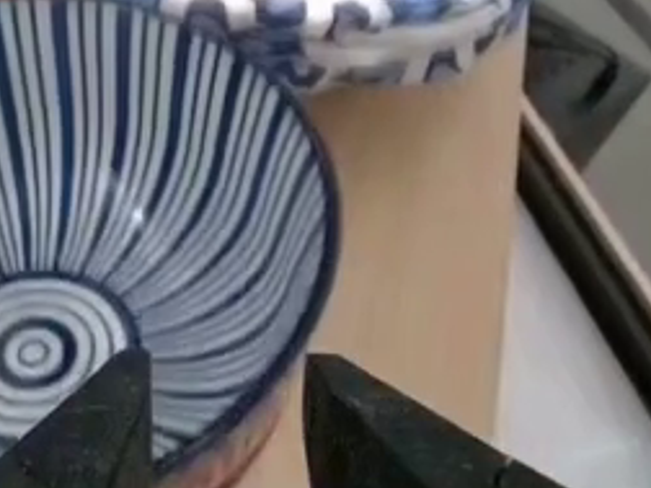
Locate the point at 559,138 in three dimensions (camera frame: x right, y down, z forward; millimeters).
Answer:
(256, -120, 1024)

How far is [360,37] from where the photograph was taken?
23.0cm

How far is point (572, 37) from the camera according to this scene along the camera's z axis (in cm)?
111.4

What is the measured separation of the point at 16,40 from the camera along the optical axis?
171 mm

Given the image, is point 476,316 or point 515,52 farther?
point 515,52

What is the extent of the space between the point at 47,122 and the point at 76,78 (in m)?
0.012

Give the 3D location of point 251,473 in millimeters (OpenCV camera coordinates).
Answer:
(-19, 57, 208)

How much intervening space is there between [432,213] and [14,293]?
0.137 metres

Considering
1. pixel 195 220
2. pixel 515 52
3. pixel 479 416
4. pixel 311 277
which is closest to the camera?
pixel 311 277

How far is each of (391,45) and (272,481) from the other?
0.394ft

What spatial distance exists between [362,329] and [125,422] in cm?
16.0

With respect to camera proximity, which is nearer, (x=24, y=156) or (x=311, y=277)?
(x=311, y=277)

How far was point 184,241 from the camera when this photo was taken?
0.180 metres

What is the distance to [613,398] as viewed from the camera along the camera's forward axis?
44.8 cm

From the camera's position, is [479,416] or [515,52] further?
[515,52]

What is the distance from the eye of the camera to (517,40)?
0.331 meters

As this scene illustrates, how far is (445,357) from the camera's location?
0.785ft

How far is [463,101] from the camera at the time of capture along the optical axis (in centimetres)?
30.4

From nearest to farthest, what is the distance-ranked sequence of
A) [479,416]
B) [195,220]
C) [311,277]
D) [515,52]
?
[311,277]
[195,220]
[479,416]
[515,52]

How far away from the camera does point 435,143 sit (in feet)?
0.947

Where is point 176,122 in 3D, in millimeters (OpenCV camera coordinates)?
(-32, -26, 179)

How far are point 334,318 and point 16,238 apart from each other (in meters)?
0.093

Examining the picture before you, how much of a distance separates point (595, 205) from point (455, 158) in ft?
0.818
